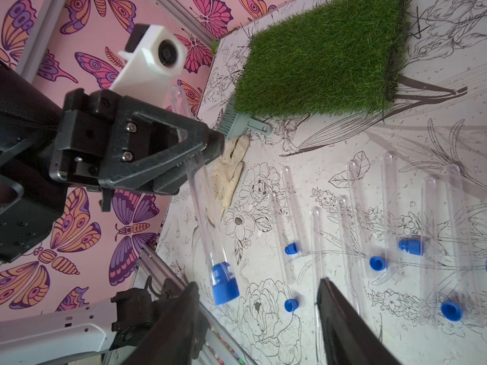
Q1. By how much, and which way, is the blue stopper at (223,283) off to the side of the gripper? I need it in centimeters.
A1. I'd say 2.2 centimeters to the left.

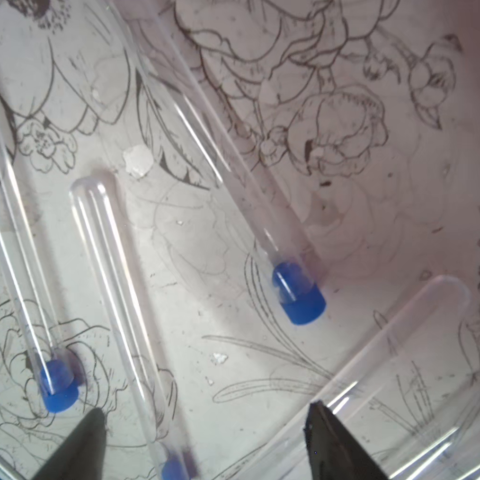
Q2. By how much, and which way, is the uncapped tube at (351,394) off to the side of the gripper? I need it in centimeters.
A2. I'd say 6.3 centimeters to the right.

